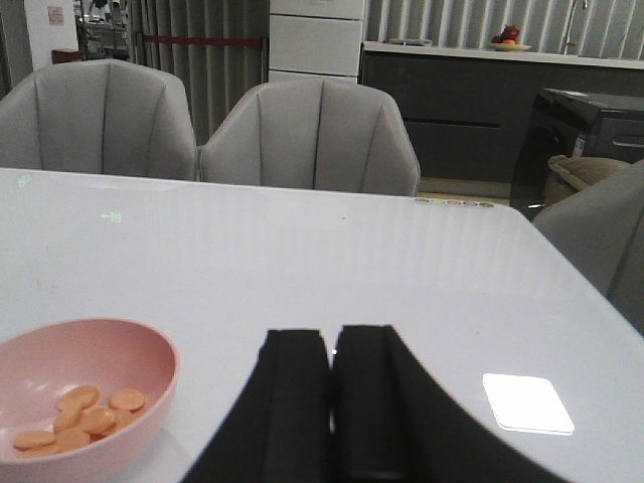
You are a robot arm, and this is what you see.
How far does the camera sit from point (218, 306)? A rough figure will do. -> approx. 510 millimetres
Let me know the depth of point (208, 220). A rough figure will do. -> approx. 724 millimetres
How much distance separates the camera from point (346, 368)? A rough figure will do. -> approx. 100 millimetres
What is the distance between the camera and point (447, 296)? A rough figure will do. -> approx. 561 millimetres
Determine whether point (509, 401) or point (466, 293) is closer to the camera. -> point (509, 401)
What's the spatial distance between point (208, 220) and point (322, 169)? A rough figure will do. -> approx. 487 millimetres
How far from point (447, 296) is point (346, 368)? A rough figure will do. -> approx. 483 millimetres
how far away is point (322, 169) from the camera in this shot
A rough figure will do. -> approx. 1162 millimetres
